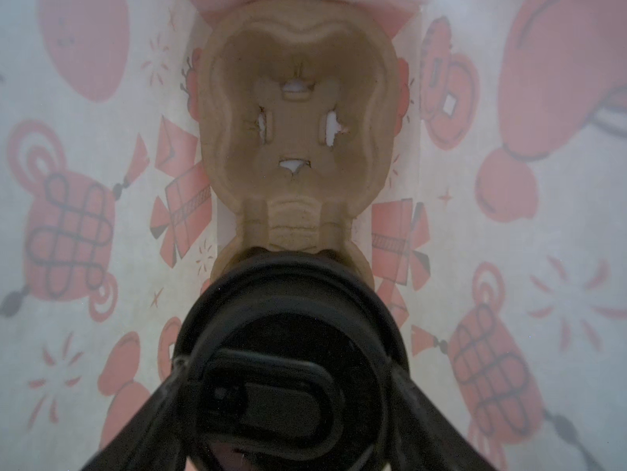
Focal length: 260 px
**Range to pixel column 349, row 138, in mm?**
Around 136 millimeters.

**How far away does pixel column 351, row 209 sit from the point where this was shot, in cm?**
It's about 13.6 centimeters away.

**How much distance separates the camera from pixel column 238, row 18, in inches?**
Approximately 4.3 inches.

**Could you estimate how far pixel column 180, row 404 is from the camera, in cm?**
That's 7.0 centimeters.

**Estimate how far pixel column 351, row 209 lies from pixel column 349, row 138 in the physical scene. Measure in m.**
0.034 meters or so.

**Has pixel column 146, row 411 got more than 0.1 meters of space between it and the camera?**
No

